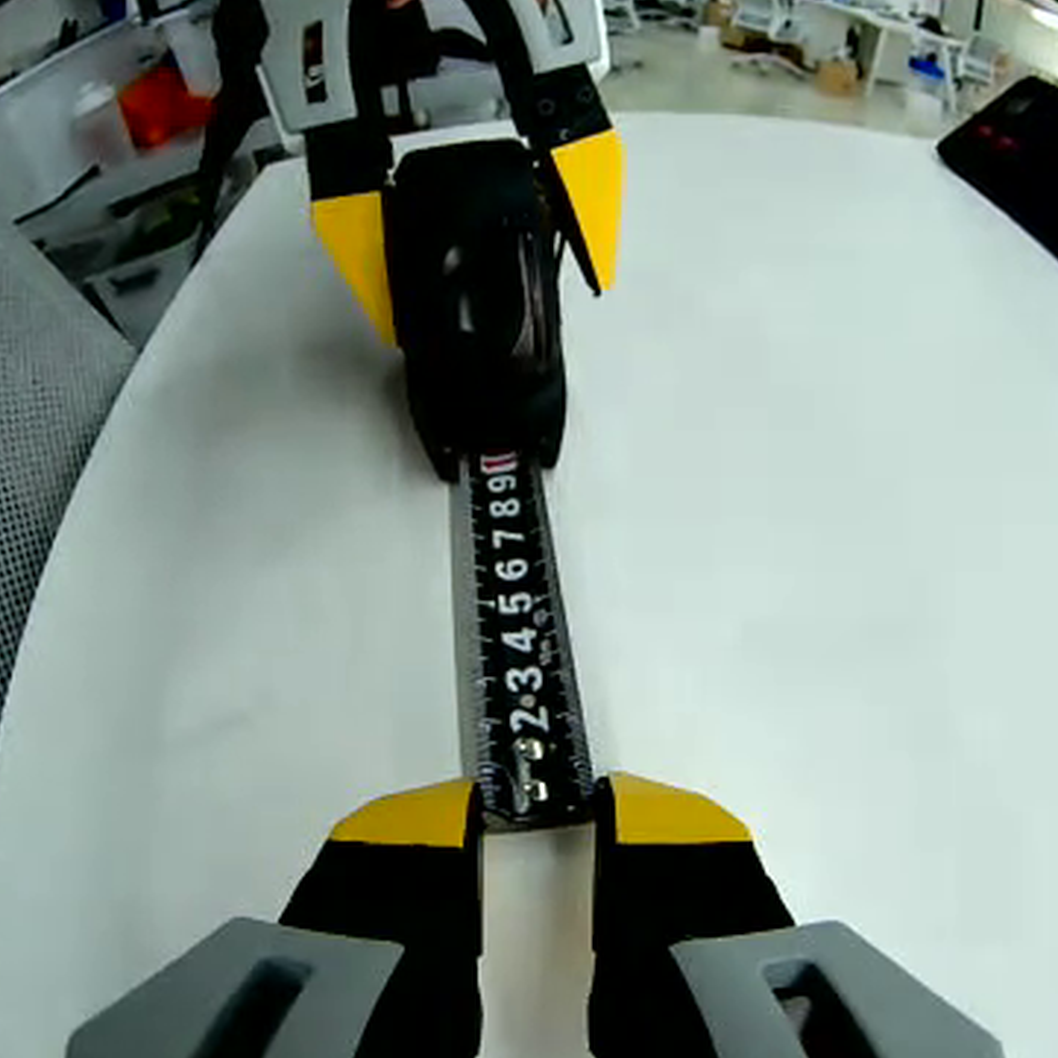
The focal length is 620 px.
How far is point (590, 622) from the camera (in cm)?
15.4
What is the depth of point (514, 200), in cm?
15.0
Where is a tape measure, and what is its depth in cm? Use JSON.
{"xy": [529, 754], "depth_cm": 12.1}
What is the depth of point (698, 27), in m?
3.80
